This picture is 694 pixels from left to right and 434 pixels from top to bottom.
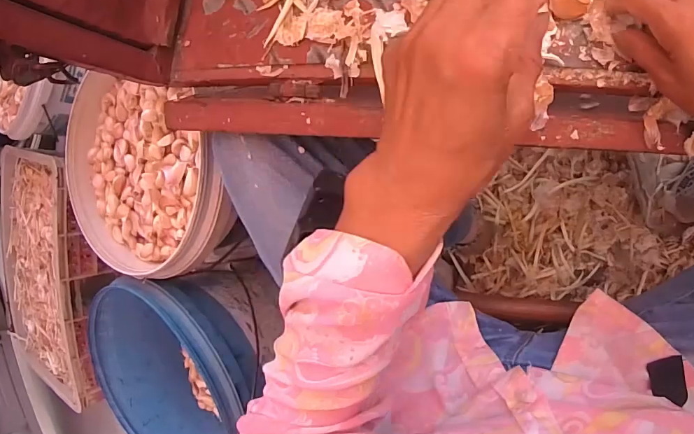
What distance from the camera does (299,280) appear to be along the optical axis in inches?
9.11

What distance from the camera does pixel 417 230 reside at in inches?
7.72

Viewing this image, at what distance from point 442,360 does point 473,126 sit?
0.24 metres

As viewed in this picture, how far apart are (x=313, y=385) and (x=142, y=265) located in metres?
0.41

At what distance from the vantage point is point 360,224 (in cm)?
21.0

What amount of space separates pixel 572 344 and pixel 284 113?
0.30 m

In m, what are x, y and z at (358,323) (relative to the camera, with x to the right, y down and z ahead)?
(0.004, 0.054, 0.218)

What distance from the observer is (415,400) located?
0.35 meters

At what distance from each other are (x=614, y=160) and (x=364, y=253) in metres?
0.55

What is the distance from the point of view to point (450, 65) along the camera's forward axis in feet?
0.51

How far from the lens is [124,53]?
0.30 metres

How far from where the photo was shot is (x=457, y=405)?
1.032 ft

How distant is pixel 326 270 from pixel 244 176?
0.18 m

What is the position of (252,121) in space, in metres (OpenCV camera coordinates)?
(-0.078, -0.072, 0.335)

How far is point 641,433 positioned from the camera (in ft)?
0.60

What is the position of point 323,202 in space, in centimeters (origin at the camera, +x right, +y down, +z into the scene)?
(-1.3, -0.8, 25.3)

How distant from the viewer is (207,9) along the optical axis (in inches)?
13.43
